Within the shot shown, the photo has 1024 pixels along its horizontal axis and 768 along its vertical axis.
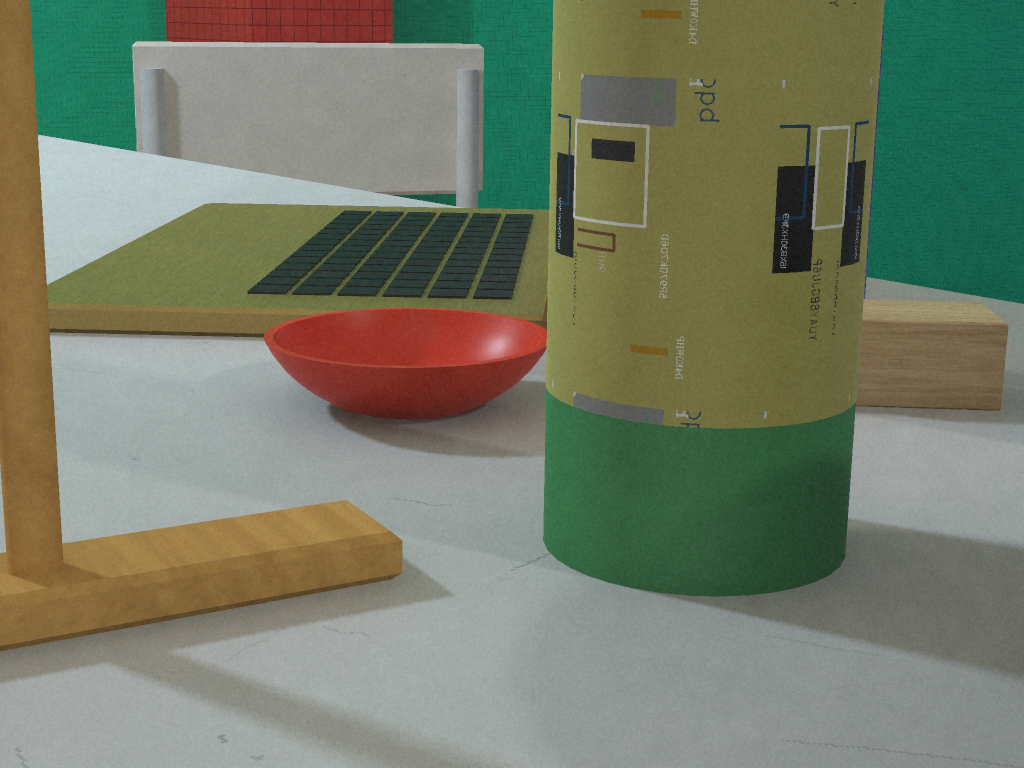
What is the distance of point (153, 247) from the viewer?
0.761m

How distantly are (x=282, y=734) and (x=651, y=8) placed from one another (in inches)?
6.55

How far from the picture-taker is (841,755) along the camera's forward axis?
27.8 cm

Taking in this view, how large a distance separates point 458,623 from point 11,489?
0.324 ft

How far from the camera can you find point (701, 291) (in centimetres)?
33.5

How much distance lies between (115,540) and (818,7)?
194mm

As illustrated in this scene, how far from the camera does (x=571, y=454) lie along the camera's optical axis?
362mm

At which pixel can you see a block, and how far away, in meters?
(931,355), 0.516 meters

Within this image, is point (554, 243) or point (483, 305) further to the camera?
point (483, 305)

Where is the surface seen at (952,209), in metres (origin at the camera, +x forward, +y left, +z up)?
(4.132, -1.188, 0.471)

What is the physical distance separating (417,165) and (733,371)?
158.9 centimetres

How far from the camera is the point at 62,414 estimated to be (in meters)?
0.498

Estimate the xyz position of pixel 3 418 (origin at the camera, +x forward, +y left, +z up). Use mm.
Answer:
(317, 105, -7)

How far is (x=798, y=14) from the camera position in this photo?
1.058ft

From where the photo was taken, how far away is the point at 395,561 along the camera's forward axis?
356mm

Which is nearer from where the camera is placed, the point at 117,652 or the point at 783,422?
the point at 117,652

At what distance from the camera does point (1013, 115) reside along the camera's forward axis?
13.509ft

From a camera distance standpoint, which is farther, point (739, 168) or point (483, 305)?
point (483, 305)
